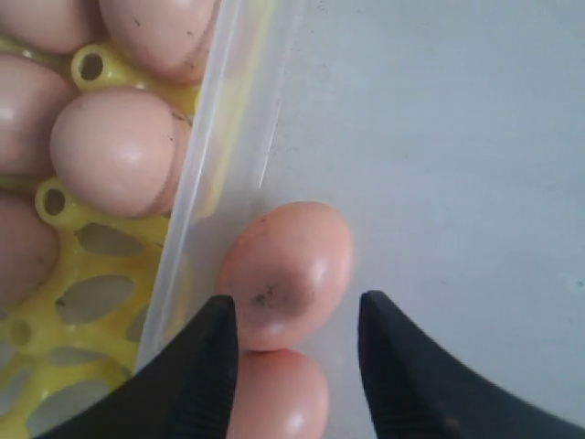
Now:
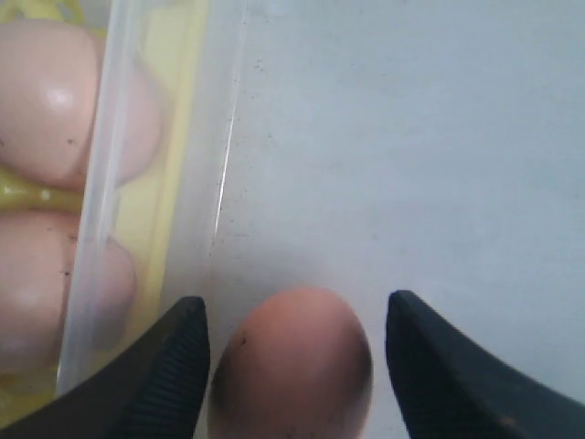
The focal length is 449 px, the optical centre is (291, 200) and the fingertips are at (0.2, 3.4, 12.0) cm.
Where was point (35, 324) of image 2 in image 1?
[144, 175]
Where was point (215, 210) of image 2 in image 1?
[271, 126]
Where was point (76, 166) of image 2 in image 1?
[189, 56]
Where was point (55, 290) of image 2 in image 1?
[162, 151]
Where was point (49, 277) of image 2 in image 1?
[159, 139]
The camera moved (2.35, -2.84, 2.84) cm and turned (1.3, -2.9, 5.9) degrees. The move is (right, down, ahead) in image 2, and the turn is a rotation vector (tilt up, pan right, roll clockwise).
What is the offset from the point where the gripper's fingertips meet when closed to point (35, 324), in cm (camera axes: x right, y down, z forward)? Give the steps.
In image 1: (144, 175)
Lens distortion: small
With the camera's turn undone = (144, 175) rotated by (-1.3, 2.9, -5.9) degrees = (168, 199)
Parallax in x = 168 - 35 = 133 px
Pixels from centre = 168 - 291 = -123 px
Depth = (focal length * move right - pixels from centre * move ahead) / parallax = (449 * 2.35 - (-123) * 2.84) / 133 = (1055.15 - (-349.32)) / 133 = 1404.47 / 133 = 10.6 cm
Right of the camera = (x - centre x) * depth / focal length = (35 - 291) * 10.6 / 449 = -6.0 cm
Down from the camera = (y - centre y) * depth / focal length = (324 - 200) * 10.6 / 449 = 2.9 cm
Offset = (right, down, depth) - fingertips = (-6.0, 2.9, 10.6) - (0.2, 3.4, 12.0) = (-6.2, -0.5, -1.4) cm
If I closed now, would that point be between the fingertips? no
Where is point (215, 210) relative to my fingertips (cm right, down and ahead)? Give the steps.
In image 1: (271, 126)
Lens distortion: small
With the camera's turn undone = (271, 126) rotated by (-1.3, 2.9, -5.9) degrees = (287, 138)
Parallax in x = 287 - 215 = 72 px
Pixels from centre = 287 - 291 = -4 px
Depth = (focal length * move right - pixels from centre * move ahead) / parallax = (449 * 2.35 - (-4) * 2.84) / 72 = (1055.15 - (-11.36)) / 72 = 1066.51 / 72 = 14.8 cm
Right of the camera = (x - centre x) * depth / focal length = (215 - 291) * 14.8 / 449 = -2.5 cm
Down from the camera = (y - centre y) * depth / focal length = (210 - 200) * 14.8 / 449 = 0.3 cm
Offset = (right, down, depth) - fingertips = (-2.5, 0.3, 14.8) - (0.2, 3.4, 12.0) = (-2.7, -3.1, 2.8) cm
If I closed now, would that point be between the fingertips? no
